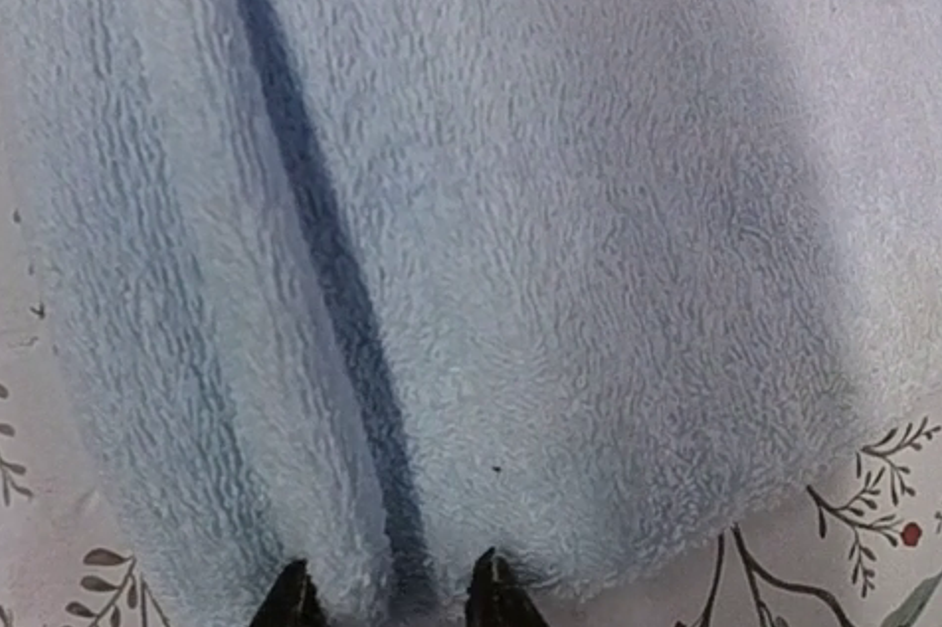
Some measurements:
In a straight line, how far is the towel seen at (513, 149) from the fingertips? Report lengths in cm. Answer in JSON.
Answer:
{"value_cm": 6.9}
